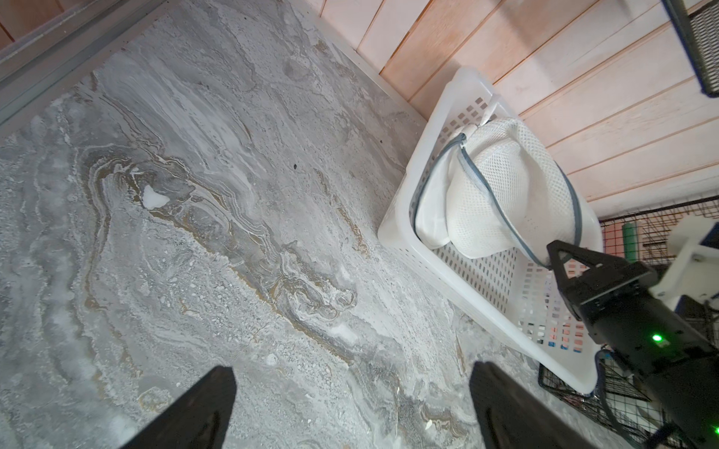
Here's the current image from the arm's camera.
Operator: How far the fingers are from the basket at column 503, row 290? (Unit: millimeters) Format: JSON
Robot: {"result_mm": 398}
